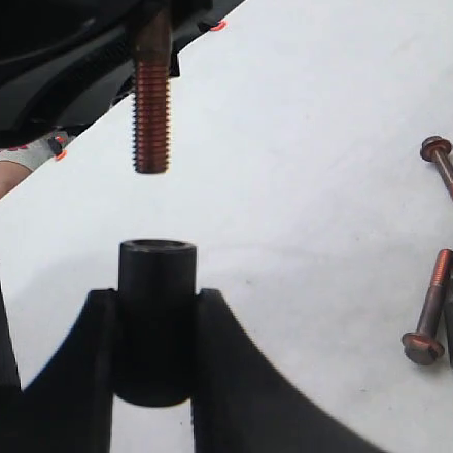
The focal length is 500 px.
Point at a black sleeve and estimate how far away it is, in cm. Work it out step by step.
Position in the image: (157, 300)
Endpoints: (151, 407), (160, 240)
Apparent size = √((160 - 151)² + (407 - 240)²) = 167 px
Actual size ≈ 3.4 cm
Depth = focal length · actual size / apparent size = 500 · 3.4 / 167 = 10.2 cm
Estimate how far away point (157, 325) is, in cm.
10.4
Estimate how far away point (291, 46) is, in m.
0.585
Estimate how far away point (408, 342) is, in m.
0.274
